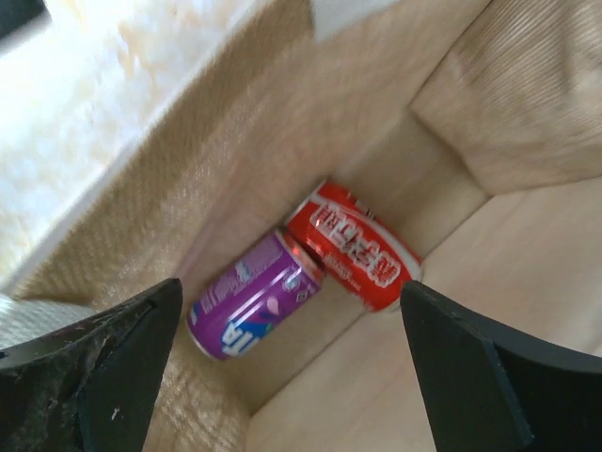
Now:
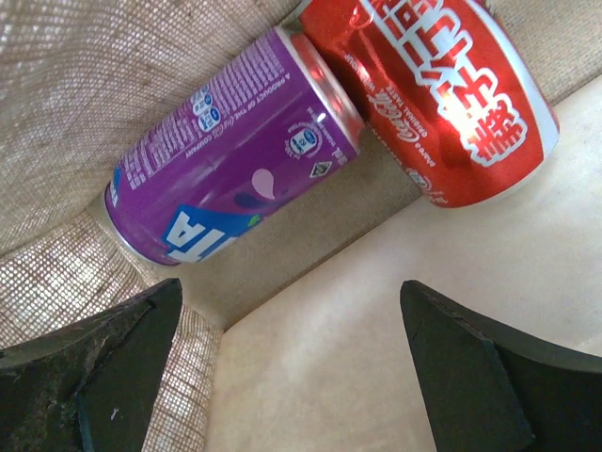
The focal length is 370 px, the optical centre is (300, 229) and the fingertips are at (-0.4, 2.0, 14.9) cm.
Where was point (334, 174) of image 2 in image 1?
[311, 300]
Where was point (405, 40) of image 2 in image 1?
[332, 234]
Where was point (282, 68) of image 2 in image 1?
[278, 250]
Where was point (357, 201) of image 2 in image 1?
[331, 317]
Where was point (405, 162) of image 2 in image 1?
[347, 289]
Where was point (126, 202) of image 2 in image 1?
[201, 321]
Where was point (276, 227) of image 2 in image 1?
[281, 336]
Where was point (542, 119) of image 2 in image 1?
[406, 261]
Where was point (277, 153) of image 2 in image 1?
[279, 290]
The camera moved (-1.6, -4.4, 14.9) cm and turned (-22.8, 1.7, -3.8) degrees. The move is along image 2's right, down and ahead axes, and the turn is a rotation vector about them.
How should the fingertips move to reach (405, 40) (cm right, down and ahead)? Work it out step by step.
Same point in image 1: (332, 234)
Lens distortion: small
Corrected for the turn = (332, 234) rotated by (22.8, -1.7, 3.8) degrees = (328, 82)
Parallax in x = 328 − 405 = -77 px
Pixels from centre = 328 − 300 = 28 px
Depth = (focal length × move right − pixels from centre × move ahead) / parallax = (370 × (-1.6) − 28 × 14.9) / (-77) = (-592 − 417.2) / (-77) = -1009.2 / (-77) = 13.1 cm
Right of the camera = (x − centre x) × depth / focal length = (405 − 300) × 13.1 / 370 = 3.7 cm
Down from the camera = (y − centre y) × depth / focal length = (40 − 229) × 13.1 / 370 = -6.7 cm
Offset = (right, down, depth) − fingertips = (3.7, -6.7, 13.1) − (-0.4, 2.0, 14.9) = (4.1, -8.7, -1.8) cm
Between the fingers? no
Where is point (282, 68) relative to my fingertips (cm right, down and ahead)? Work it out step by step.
Same point in image 1: (278, 250)
Lens distortion: small
Corrected for the turn = (278, 250) rotated by (22.8, -1.7, 3.8) degrees = (269, 96)
Parallax in y = 96 − 68 = 28 px
Pixels from centre = 96 − 229 = -133 px
Depth = (focal length × move down − pixels from centre × move ahead) / parallax = (370 × (-4.4) − (-133) × 14.9) / 28 = (-1628 − (-1981.7)) / 28 = 353.7 / 28 = 12.6 cm
Right of the camera = (x − centre x) × depth / focal length = (282 − 300) × 12.6 / 370 = -0.6 cm
Down from the camera = (y − centre y) × depth / focal length = (68 − 229) × 12.6 / 370 = -5.5 cm
Offset = (right, down, depth) − fingertips = (-0.6, -5.5, 12.6) − (-0.4, 2.0, 14.9) = (-0.2, -7.5, -2.3) cm
Between the fingers? no
